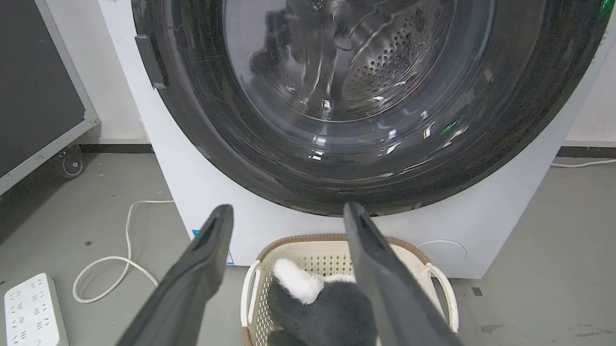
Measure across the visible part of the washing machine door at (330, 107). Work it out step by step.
Physical size: about 46.3 cm
Edges: (166, 107), (561, 107)
Apparent size = 561 - 166 = 395 px
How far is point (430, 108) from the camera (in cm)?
36.9
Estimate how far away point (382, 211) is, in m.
0.409
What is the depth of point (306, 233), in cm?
52.6
